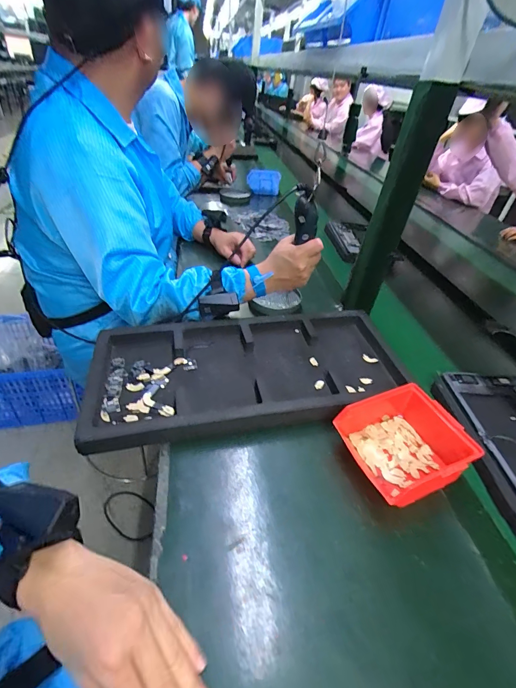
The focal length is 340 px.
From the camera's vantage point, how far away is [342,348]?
61.1cm

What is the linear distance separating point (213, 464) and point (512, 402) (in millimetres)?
478

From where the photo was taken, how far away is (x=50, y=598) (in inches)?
11.04

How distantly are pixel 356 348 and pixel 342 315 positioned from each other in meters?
0.07

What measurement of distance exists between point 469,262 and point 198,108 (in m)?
1.26

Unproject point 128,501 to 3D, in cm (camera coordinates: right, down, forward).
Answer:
(-41.3, 49.8, 110.0)

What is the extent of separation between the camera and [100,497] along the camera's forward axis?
109.4cm

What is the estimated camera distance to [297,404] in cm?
47.5

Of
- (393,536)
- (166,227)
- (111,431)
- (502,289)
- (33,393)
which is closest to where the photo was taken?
(393,536)

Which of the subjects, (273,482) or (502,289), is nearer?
(273,482)

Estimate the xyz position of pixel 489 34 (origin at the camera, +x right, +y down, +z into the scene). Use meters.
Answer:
(0.272, -0.363, 0.384)

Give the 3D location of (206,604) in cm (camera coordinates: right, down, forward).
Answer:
(-4.9, 24.4, 32.8)

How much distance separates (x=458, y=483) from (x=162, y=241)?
67.7cm

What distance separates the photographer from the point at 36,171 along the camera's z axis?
59.3 cm

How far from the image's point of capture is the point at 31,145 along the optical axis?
569mm

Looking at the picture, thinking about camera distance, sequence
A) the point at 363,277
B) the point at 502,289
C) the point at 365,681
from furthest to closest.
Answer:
the point at 502,289, the point at 363,277, the point at 365,681

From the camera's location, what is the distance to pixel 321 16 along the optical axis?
78.6 cm

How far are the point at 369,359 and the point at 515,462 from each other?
0.24 m

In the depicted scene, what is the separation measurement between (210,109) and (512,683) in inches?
59.59

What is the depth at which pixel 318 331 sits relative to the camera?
625mm

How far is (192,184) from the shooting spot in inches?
47.22

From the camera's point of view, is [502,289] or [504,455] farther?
[502,289]
